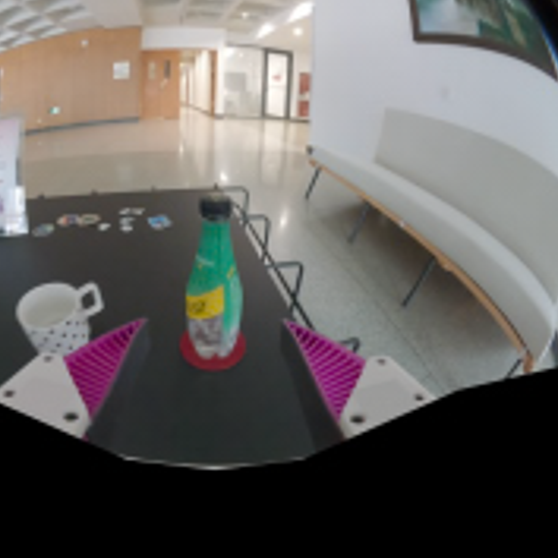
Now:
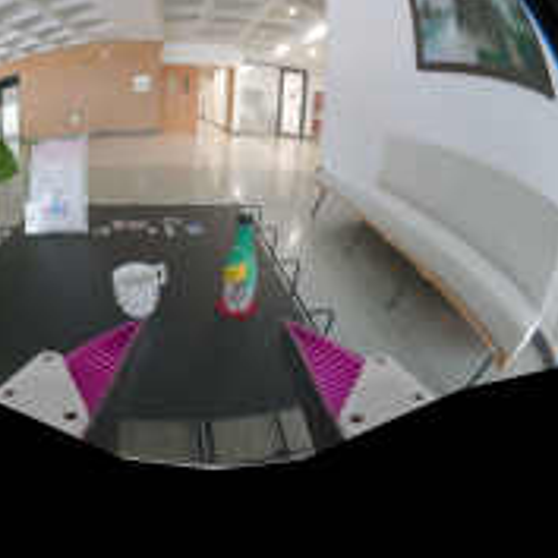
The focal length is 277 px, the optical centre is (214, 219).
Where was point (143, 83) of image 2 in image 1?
[123, 70]
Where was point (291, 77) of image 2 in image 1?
[275, 59]
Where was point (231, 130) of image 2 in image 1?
[215, 114]
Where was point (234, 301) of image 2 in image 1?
[207, 341]
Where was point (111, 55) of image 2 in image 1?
[90, 43]
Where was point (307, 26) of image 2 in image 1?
[292, 5]
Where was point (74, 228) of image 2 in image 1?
[10, 228]
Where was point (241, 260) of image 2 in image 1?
[213, 282]
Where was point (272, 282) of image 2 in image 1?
[267, 298]
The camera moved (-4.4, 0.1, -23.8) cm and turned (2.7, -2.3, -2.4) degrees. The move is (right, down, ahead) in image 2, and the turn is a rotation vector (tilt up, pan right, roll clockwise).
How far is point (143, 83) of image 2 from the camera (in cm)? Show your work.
Same point in image 1: (123, 70)
Lens distortion: too large to triangulate
Depth ≈ 644.5 cm
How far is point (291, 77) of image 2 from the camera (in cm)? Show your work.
Same point in image 1: (275, 59)
Lens distortion: too large to triangulate
Depth ≈ 645.4 cm
